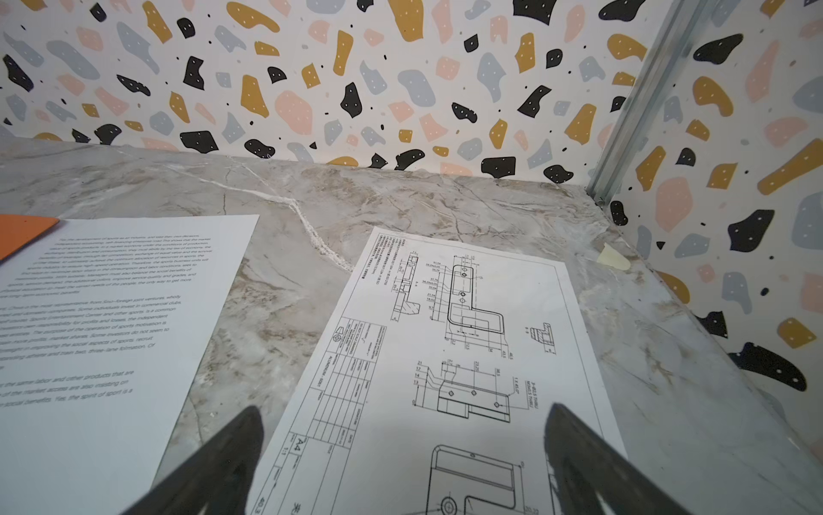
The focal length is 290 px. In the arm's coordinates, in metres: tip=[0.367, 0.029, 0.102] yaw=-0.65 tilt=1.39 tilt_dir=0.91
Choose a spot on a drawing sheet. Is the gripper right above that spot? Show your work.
Drawing sheet: at (452, 349)
Spot straight below the gripper: (391, 506)
Gap right in the picture ≈ 0.043 m
Gap up in the picture ≈ 0.088 m
Picture right, in the arm's axes = (cos(yaw), sin(yaw)) = (cos(-0.65), sin(-0.65)) = (0.796, -0.605)
Picture up, in the arm's axes = (-sin(yaw), cos(yaw)) = (0.605, 0.796)
Move = gap right × picture right + gap up × picture up = 0.043 × (0.796, -0.605) + 0.088 × (0.605, 0.796) = (0.087, 0.044) m
New position = tip + move = (0.367, 0.029) + (0.087, 0.044) = (0.454, 0.073) m
Distance to move = √(0.087² + 0.044²) = 0.097 m
Lined up (within 0.02 m)? 0.097 ≥ 0.02, so no
